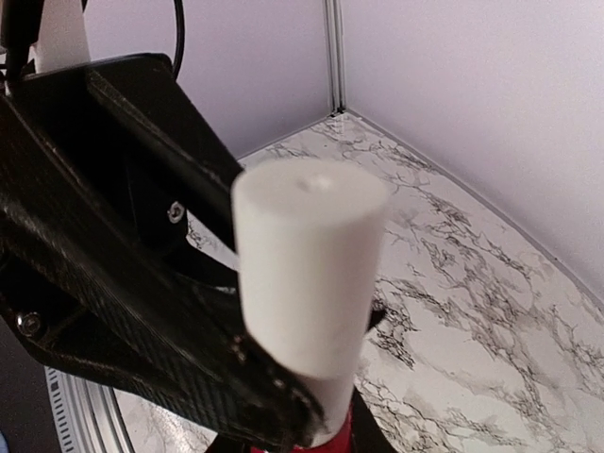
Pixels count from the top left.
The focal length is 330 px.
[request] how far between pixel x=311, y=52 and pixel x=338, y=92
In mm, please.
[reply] 140
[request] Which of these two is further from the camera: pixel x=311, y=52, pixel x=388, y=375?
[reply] pixel x=311, y=52
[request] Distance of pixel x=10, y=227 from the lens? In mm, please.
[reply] 40
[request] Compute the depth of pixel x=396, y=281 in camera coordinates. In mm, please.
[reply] 469
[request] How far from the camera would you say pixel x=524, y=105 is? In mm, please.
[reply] 413
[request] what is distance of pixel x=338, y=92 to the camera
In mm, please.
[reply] 819
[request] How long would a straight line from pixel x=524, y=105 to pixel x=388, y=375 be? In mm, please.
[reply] 463
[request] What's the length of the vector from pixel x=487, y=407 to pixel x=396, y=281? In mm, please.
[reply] 230
